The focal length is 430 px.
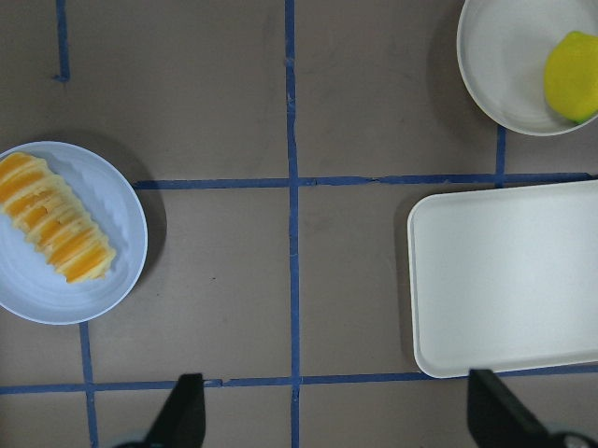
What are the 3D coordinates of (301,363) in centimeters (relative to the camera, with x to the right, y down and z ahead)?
(0.0, 16.8, 52.2)

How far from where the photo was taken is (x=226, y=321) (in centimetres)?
51.2

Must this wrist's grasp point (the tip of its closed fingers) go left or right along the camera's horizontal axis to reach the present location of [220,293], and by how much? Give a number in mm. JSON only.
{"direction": "left", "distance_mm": 106}

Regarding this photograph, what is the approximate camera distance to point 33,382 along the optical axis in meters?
0.516

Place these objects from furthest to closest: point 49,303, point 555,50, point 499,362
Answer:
1. point 499,362
2. point 49,303
3. point 555,50

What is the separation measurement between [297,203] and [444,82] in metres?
0.212

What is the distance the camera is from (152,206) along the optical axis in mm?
492

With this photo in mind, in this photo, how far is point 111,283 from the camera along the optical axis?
0.495 metres

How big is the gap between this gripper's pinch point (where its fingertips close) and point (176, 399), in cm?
5.9

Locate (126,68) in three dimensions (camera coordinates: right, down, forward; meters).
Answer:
(-0.189, -0.169, 0.470)

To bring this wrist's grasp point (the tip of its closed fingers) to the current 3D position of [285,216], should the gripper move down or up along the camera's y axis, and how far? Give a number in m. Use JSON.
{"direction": "up", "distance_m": 0.067}

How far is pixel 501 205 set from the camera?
0.502m

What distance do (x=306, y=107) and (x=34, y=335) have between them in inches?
16.28

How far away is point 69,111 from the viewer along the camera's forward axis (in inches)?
18.71

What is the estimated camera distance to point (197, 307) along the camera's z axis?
50.9 centimetres

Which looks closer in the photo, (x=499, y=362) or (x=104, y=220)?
(x=104, y=220)

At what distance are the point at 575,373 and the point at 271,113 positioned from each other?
487mm

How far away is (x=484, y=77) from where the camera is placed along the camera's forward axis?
47.7 cm

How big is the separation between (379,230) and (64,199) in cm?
34.4

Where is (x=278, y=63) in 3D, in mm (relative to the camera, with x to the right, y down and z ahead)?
(-24, -176, 474)

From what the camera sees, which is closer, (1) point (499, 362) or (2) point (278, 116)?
(2) point (278, 116)

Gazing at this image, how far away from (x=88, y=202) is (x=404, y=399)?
1.440 feet

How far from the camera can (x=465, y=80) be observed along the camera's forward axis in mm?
459

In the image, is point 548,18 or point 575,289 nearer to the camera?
point 548,18

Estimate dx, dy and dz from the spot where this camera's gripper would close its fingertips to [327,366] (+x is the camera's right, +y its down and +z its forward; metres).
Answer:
(0.020, 0.114, 0.364)

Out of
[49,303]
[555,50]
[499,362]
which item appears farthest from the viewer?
[499,362]

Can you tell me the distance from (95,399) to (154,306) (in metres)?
0.137
